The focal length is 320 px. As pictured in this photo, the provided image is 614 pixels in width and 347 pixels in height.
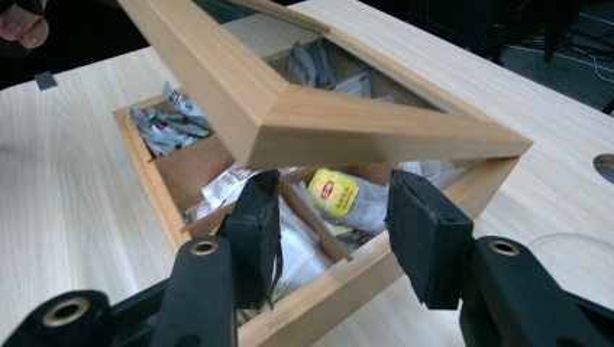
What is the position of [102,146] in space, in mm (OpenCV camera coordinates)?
(-226, -29, 347)

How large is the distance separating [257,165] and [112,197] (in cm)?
27.5

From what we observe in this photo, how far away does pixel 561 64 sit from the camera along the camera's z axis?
5.296ft

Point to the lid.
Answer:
(290,114)

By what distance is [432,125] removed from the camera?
13.4cm

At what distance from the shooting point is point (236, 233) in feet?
0.235

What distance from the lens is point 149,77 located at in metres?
0.437

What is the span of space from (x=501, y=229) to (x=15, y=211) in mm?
438

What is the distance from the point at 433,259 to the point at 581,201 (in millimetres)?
307

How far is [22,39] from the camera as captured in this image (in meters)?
0.237

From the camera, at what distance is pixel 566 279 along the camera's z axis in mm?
163

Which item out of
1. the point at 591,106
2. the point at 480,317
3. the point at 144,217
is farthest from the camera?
the point at 591,106

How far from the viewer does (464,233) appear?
7.0cm

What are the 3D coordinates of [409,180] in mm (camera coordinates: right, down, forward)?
(30, 2, 92)

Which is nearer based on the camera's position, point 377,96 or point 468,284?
point 468,284

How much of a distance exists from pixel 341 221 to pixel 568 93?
176.6 cm

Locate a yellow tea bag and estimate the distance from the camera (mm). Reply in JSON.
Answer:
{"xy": [332, 191], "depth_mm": 218}

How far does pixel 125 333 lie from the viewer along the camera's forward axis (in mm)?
60

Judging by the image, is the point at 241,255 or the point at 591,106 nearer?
the point at 241,255
